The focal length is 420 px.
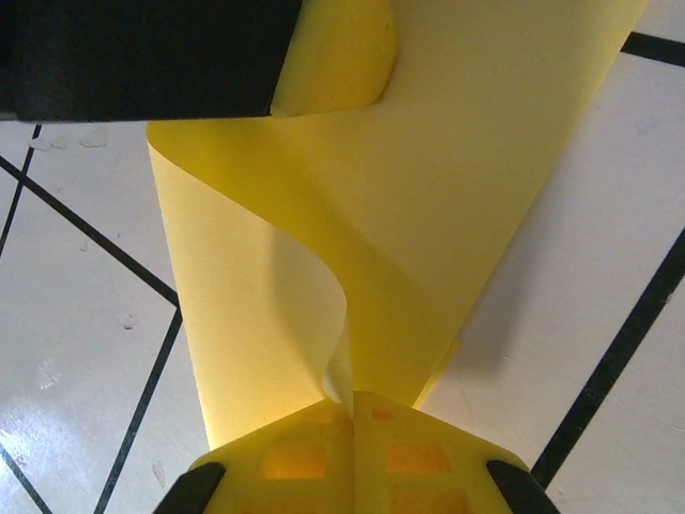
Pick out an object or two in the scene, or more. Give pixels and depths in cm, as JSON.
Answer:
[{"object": "paper", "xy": [460, 182], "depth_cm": 9.0}]

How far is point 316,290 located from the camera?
3.96 inches

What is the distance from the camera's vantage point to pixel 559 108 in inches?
3.28

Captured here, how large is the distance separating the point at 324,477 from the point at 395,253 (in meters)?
0.050

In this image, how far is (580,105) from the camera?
0.082 metres

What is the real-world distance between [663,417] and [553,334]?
22mm

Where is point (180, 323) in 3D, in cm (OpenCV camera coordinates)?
(-4.9, 1.9, 12.7)

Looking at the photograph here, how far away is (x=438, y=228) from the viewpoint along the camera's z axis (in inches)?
3.61

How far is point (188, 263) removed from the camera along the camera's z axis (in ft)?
0.382

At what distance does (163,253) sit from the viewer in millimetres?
131

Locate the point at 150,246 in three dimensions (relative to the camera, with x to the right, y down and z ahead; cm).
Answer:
(-6.1, -0.5, 13.3)

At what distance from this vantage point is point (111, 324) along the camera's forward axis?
140 mm

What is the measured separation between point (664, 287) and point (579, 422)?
29mm

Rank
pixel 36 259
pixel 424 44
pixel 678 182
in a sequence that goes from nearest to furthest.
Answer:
1. pixel 678 182
2. pixel 424 44
3. pixel 36 259

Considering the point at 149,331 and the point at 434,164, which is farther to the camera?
the point at 149,331

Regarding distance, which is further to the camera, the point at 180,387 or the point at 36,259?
the point at 36,259

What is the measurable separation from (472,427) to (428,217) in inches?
1.80

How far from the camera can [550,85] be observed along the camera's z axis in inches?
3.31
